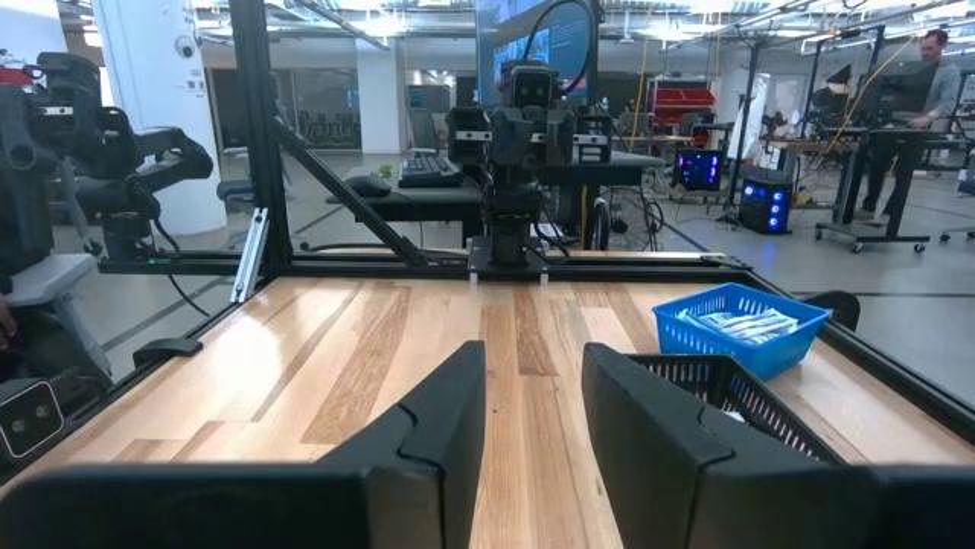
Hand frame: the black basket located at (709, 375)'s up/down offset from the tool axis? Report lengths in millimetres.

169 mm down.

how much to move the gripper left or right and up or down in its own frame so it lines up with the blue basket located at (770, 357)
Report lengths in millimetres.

244 mm to the right and 170 mm down.

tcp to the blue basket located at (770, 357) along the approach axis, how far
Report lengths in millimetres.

298 mm.

